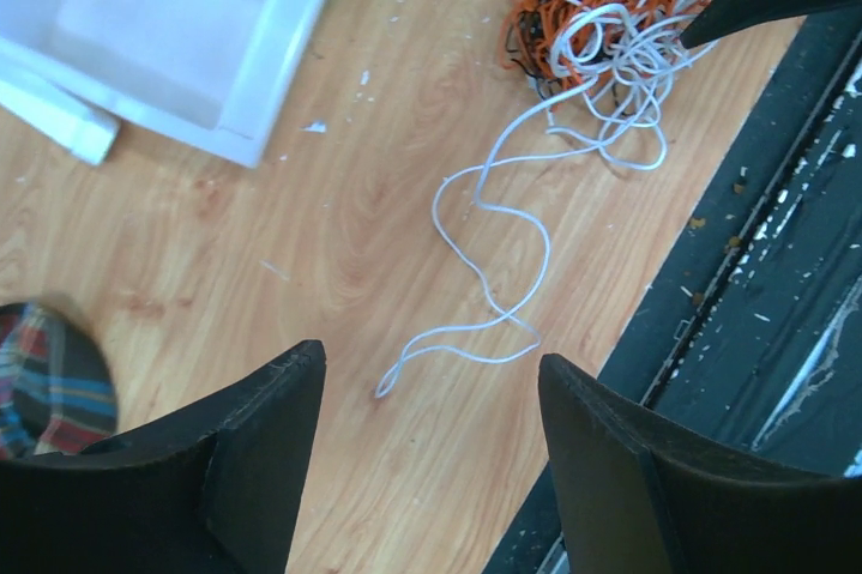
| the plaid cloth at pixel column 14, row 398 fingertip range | 33.1 centimetres |
